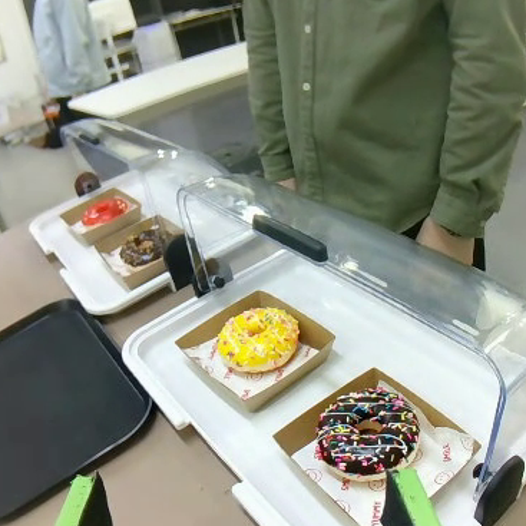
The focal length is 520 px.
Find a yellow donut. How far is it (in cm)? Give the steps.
Pixel: (257, 341)
Endpoints: (218, 340), (297, 340)
Span in pixels = 297 - 218 = 79 px
Actual span ≈ 9.0 cm
Distance from the camera = focal length × actual span / span in pixels = 520 × 9.0 / 79 = 59.2 cm
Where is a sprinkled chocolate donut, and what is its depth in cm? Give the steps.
Pixel: (369, 430)
Endpoints: (317, 448), (417, 423)
Span in pixels = √((417 - 317)² + (448 - 423)²) = 103 px
Actual span ≈ 9.0 cm
Distance from the camera = focal length × actual span / span in pixels = 520 × 9.0 / 103 = 45.4 cm
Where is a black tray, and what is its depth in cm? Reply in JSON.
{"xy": [40, 399], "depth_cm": 60.8}
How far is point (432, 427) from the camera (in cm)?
45.6
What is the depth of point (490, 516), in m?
0.37
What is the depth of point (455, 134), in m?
0.57
